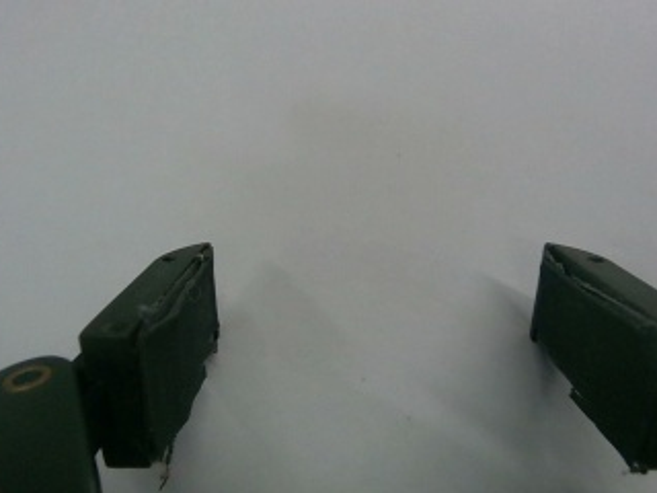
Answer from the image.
The real-world distance between pixel (530,409) and pixel (218,118) is approximately 123 millimeters.
The real-world distance between pixel (157,142) and pixel (130,339) is approximately 95 millimeters.
The real-world distance between pixel (52,313) and pixel (216,58) is approximately 100 millimeters.
From where the picture was taken, pixel (157,142) is about 142 millimeters away.
Comparing pixel (216,58) with pixel (52,313), the object at greater depth is pixel (216,58).
